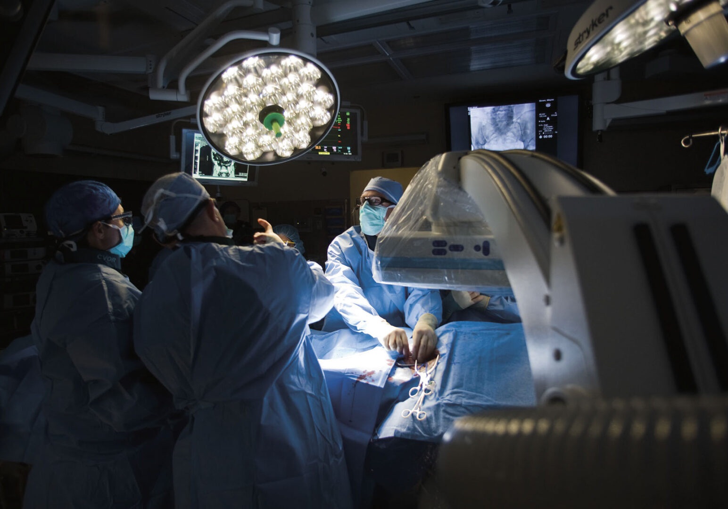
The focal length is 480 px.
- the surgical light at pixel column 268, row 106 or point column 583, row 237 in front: point column 583, row 237
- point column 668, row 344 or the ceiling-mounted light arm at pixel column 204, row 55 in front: point column 668, row 344
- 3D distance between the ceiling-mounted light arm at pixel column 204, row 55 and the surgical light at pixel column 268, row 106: 35.4 cm
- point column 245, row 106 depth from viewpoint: 182.4 cm
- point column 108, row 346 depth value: 176.9 cm
